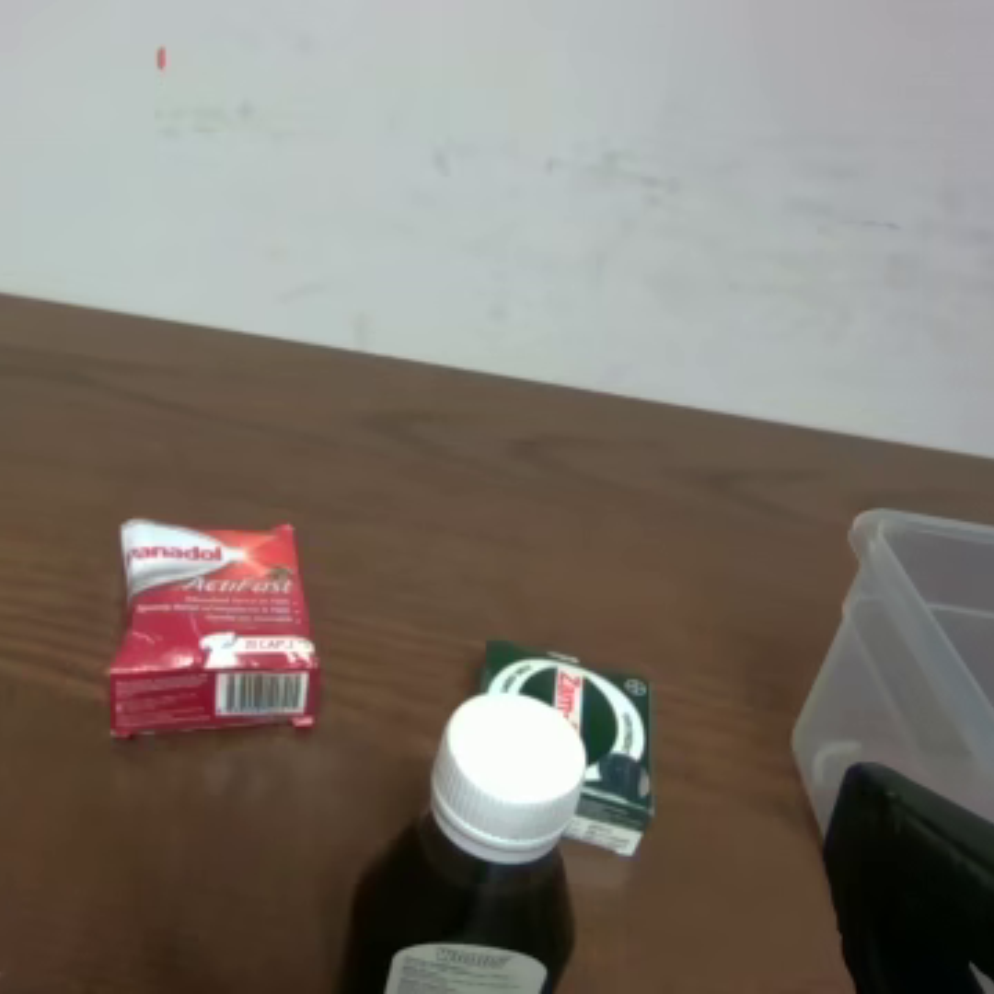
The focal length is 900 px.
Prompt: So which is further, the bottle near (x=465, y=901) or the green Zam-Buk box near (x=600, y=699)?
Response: green Zam-Buk box

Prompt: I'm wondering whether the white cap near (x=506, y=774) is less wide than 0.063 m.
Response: Yes.

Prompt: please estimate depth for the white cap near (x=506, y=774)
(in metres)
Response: 0.18

